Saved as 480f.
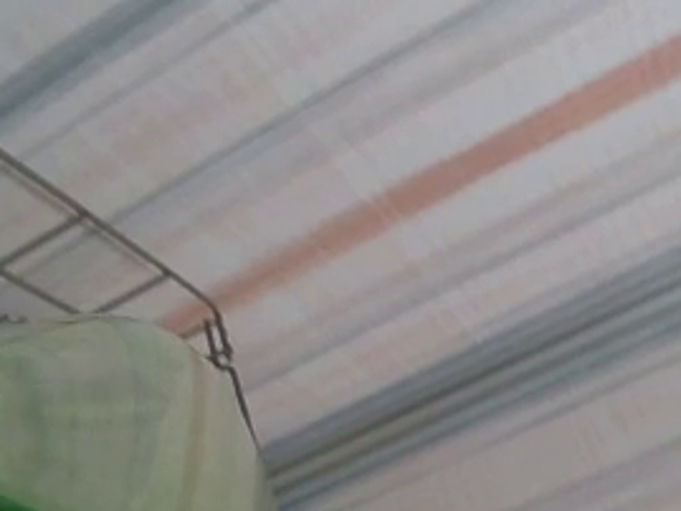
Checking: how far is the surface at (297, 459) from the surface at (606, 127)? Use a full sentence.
The surface at (606, 127) lies at a distance from the surface at (297, 459) of about 471 mm.
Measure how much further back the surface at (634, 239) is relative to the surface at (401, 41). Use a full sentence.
The front-to-back separation from the surface at (401, 41) back to the surface at (634, 239) is 261 mm.
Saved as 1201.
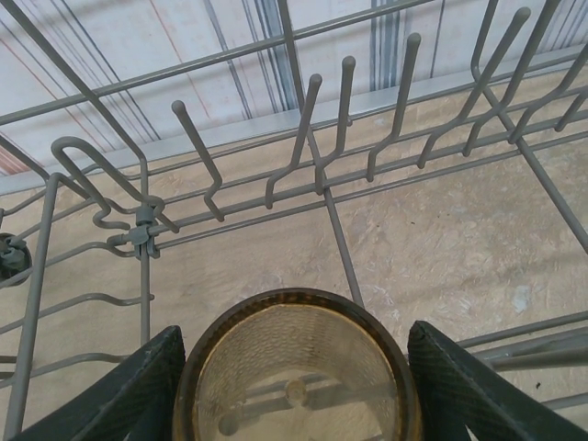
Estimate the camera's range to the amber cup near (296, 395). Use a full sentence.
Looking through the camera, the amber cup near (296, 395) is about 86 mm away.
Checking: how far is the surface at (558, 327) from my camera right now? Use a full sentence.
The range from the camera to the surface at (558, 327) is 182 mm.
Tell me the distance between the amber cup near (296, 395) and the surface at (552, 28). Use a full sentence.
As the crow flies, the amber cup near (296, 395) to the surface at (552, 28) is 337 mm.
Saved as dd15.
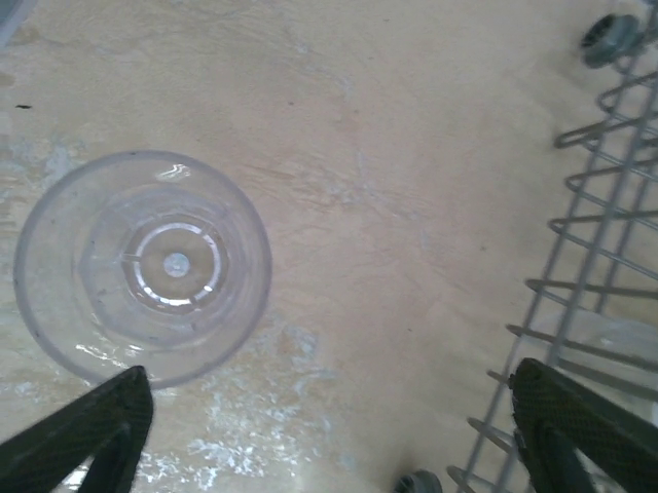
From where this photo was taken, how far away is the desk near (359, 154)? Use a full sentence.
The photo places the desk near (359, 154) at a depth of 253 mm.
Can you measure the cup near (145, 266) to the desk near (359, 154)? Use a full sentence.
Taking depth into account, the cup near (145, 266) and the desk near (359, 154) are 143 mm apart.
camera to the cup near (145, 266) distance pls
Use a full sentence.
In this image, the depth of the cup near (145, 266) is roughly 221 mm.
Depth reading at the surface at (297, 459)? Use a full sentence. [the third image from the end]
Seen from the camera, the surface at (297, 459) lies at a depth of 1023 mm.
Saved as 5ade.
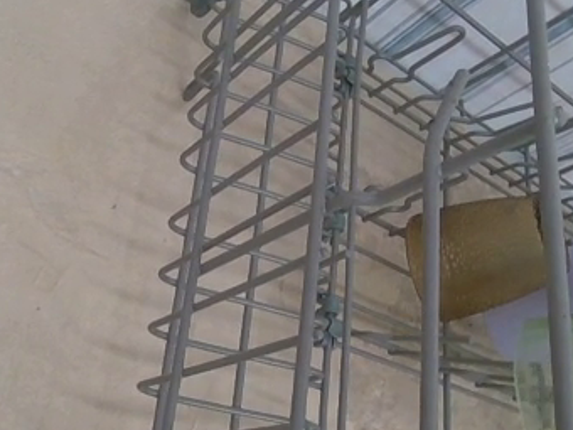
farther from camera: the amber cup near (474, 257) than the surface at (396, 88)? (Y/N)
N.
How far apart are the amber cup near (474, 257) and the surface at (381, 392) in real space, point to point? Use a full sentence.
The Euclidean distance from the amber cup near (474, 257) to the surface at (381, 392) measures 118 mm.
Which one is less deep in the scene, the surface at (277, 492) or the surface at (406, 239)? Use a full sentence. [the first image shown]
Between the surface at (277, 492) and the surface at (406, 239), the one that comes first in depth is the surface at (406, 239).
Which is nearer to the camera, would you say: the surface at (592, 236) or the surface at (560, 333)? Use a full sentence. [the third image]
Between the surface at (592, 236) and the surface at (560, 333), the lens is nearest to the surface at (560, 333).
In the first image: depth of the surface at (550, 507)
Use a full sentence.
From where the picture was taken, the surface at (550, 507) is about 924 mm away.
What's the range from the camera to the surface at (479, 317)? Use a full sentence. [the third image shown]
Looking through the camera, the surface at (479, 317) is about 271 mm away.
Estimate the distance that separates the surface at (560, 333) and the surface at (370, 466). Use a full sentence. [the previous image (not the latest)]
Measured in 3D, the distance from the surface at (560, 333) to the surface at (370, 466) is 140 mm.
